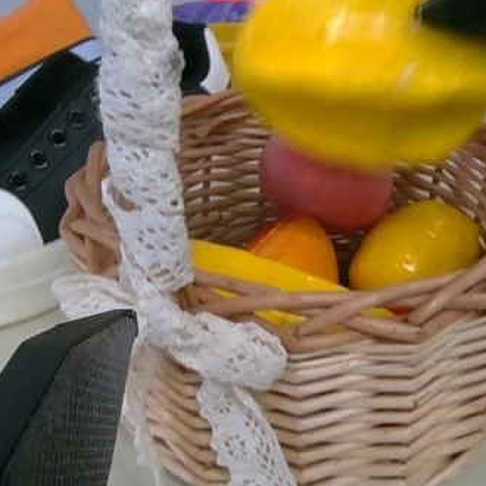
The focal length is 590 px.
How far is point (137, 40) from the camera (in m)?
0.127
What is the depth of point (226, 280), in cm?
16.4
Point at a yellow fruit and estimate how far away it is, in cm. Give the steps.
Pixel: (427, 239)
Endpoints: (356, 254), (477, 228)
Size in the image = √((477 - 356)² + (254 - 228)²) = 124 px
Actual size ≈ 5.6 cm
Depth = focal length × actual size / size in the image = 590 × 5.6 / 124 = 26.6 cm
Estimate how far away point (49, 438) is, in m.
0.068
